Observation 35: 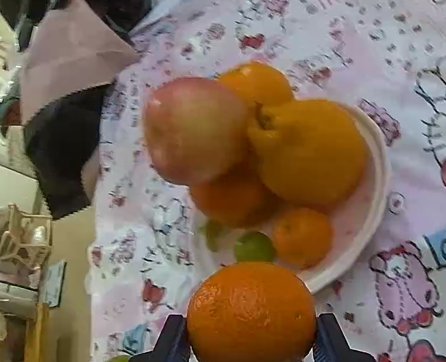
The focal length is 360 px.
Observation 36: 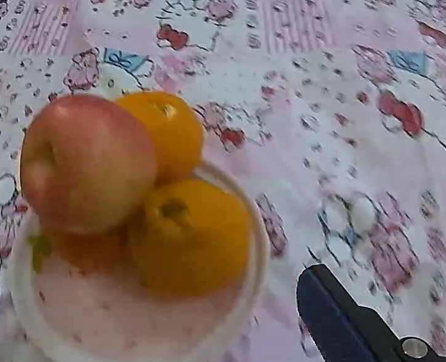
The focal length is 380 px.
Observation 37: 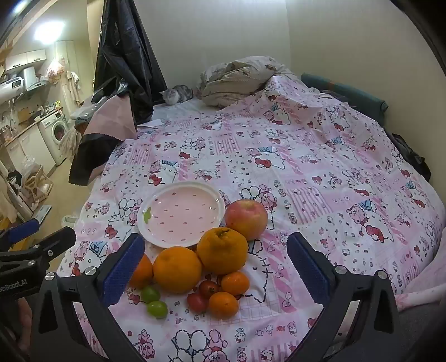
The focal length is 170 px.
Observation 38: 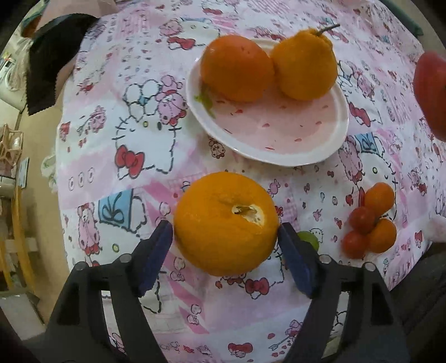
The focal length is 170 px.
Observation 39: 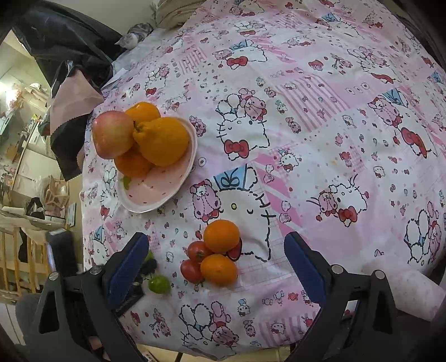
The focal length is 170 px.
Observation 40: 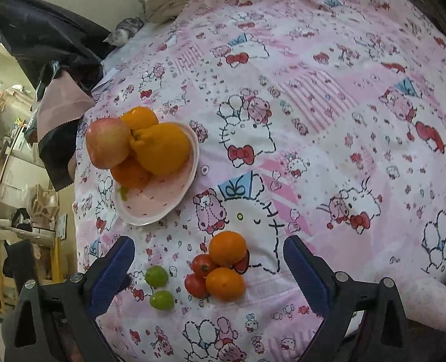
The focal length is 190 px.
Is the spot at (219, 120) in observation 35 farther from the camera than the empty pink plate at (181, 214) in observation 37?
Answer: no
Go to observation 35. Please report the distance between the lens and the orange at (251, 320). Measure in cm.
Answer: 10.2
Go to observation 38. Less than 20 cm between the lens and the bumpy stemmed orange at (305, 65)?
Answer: yes
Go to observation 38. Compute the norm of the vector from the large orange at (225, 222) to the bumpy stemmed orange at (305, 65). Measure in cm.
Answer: 16.0
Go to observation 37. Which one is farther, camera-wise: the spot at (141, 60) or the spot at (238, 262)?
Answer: spot at (141, 60)
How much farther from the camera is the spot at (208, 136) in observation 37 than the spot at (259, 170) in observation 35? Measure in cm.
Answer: 41.3
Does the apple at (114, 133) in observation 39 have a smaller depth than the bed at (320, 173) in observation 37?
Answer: yes
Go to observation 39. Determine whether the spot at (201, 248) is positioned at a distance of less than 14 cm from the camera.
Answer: no
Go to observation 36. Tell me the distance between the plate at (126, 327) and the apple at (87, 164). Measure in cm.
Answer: 14.8
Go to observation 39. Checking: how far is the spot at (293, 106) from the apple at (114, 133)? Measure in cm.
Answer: 27.3
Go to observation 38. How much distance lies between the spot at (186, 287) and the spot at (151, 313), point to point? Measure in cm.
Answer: 6.0
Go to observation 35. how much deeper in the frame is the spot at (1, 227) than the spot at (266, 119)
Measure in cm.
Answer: 167.7
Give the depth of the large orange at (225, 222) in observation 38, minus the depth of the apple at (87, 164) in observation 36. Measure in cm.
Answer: -8.1
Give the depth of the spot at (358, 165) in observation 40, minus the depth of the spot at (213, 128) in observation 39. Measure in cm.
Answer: -10.9
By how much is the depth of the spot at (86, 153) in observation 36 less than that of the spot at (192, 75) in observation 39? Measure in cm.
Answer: 19.2
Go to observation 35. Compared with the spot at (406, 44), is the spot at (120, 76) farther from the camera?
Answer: yes
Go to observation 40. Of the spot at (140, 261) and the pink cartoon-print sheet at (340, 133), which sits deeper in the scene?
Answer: spot at (140, 261)
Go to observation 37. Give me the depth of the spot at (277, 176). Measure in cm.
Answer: 43.9
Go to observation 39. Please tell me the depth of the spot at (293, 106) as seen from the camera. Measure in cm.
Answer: 23.4
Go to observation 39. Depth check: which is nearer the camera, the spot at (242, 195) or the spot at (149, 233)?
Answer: spot at (242, 195)
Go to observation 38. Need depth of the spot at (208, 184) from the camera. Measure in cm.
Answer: 11.5
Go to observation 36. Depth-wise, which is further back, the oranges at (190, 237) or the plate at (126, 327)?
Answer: plate
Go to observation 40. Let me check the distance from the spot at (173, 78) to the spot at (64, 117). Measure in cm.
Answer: 40.9
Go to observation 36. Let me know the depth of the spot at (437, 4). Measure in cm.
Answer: 44.2
